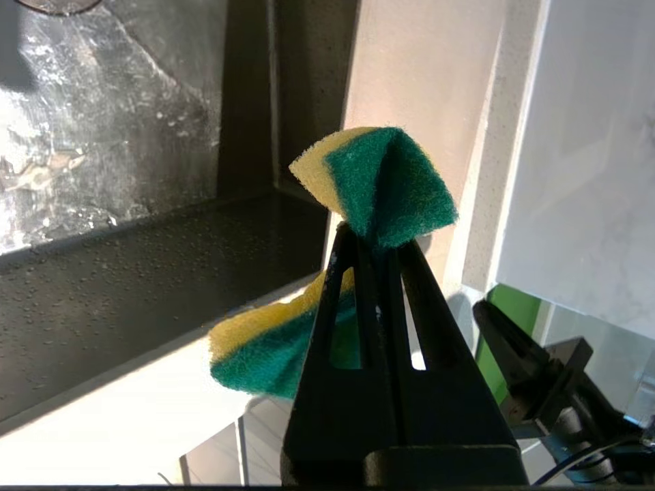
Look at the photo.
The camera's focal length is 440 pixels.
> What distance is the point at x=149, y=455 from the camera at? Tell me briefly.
Approximately 33.1 cm.
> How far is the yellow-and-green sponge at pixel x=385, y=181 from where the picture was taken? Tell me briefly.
About 12.5 cm from the camera.
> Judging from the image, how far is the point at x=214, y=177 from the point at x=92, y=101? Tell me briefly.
15.4 cm
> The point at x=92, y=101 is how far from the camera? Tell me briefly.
Looks like 43.2 cm.
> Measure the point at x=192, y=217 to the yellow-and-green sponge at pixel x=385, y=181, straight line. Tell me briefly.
Estimated: 42.7 cm.
